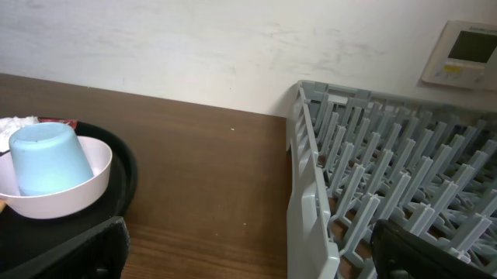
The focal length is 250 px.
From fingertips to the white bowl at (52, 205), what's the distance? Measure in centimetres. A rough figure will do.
Approximately 27 cm
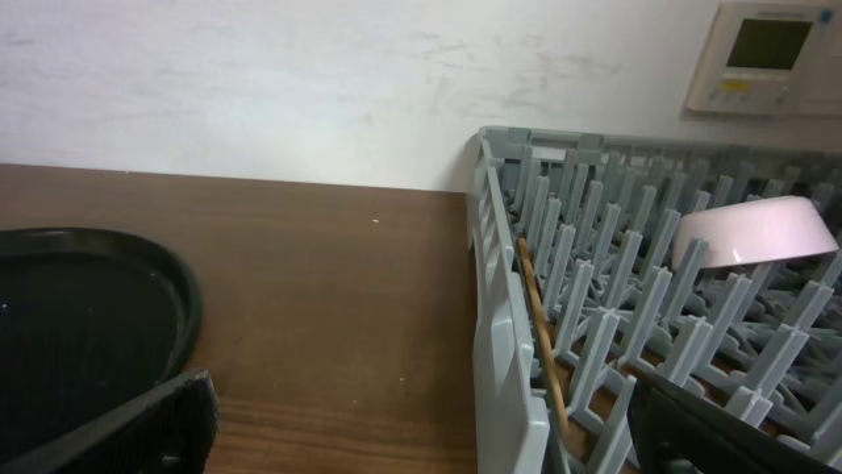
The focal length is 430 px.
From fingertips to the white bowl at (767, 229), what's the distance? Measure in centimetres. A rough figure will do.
Approximately 36 cm
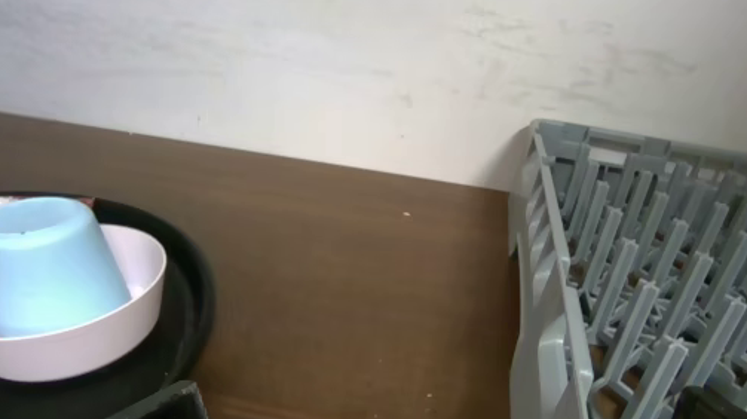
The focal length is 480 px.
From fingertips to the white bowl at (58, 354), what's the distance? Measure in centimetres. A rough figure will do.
Approximately 27 cm
